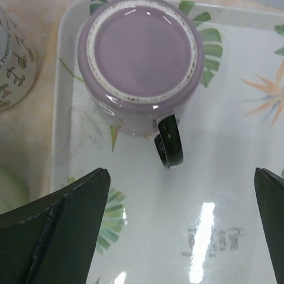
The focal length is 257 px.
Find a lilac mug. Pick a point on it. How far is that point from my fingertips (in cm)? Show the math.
Where the fingertips would meet: at (181, 175), depth ≈ 14.9 cm
Lilac mug: at (139, 59), depth ≈ 16.4 cm
Forward = object depth − fingertip depth = 16.4 − 14.9 = 1.5 cm
Right of the fingertips ≈ -2.7 cm
Down from the fingertips ≈ -7.2 cm
Total distance = √(forward² + right² + down²) = √(1.5² + (-2.7)² + (-7.2)²) = 7.8 cm
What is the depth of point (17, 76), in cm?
20.0
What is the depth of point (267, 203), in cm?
12.6
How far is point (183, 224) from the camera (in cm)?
24.6
